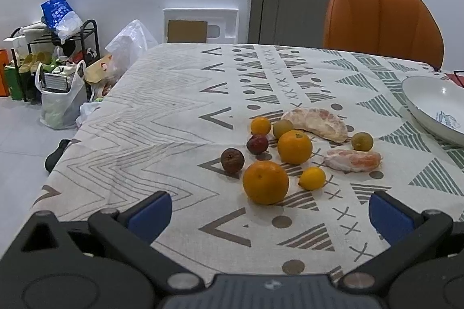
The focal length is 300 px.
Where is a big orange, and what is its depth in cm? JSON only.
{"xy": [265, 179], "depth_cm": 26.9}
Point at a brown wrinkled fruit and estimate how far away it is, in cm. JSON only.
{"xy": [231, 157], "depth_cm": 30.9}
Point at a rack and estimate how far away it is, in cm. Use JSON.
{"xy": [85, 32], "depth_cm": 153.7}
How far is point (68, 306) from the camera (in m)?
0.042
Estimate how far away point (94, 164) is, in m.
0.290
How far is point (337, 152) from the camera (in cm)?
33.8
